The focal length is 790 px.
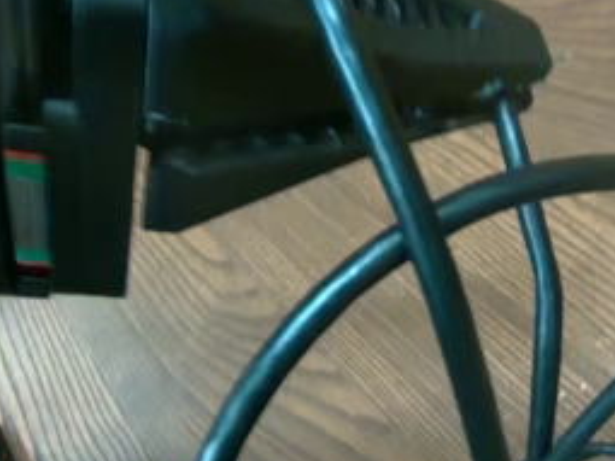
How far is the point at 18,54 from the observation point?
4.20 inches

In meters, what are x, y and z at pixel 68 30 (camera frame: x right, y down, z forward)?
(-0.032, -0.027, 0.107)

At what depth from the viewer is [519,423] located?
14.61 inches

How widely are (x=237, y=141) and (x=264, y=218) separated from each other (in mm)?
413

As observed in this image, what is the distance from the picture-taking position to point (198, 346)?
0.508m

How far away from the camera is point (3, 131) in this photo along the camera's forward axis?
115 mm

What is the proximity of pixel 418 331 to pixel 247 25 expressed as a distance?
33.9cm

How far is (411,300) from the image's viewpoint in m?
0.441

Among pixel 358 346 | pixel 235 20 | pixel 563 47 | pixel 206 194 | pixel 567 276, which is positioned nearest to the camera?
pixel 235 20

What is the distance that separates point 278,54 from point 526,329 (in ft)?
1.030

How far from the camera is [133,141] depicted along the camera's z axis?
0.386 feet

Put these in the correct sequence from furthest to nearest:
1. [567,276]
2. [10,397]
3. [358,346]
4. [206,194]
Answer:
[10,397] > [358,346] > [567,276] > [206,194]

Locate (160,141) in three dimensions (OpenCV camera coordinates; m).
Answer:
(-0.022, -0.014, 0.121)

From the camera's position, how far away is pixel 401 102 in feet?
0.441

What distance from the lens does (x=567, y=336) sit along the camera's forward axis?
38.2 centimetres

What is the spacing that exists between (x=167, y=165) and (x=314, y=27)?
1.23 inches

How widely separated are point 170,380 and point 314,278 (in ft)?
0.381

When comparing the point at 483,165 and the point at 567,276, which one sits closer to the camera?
the point at 567,276

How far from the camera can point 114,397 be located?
523 mm

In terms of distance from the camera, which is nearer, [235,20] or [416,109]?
[235,20]

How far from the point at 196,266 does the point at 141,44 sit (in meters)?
0.451

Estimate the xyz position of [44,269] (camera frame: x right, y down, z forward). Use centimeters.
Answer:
(-4.7, 0.7, 14.2)
